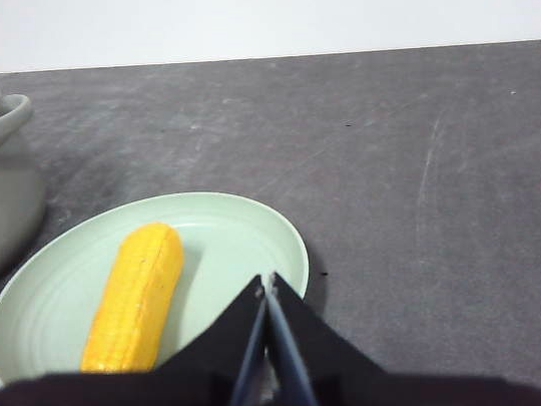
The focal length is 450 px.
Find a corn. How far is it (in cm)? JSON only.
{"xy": [126, 329], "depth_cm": 24.1}
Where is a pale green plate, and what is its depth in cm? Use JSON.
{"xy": [235, 239], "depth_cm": 34.4}
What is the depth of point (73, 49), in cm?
84.6
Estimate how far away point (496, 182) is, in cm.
37.7
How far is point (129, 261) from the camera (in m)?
0.284
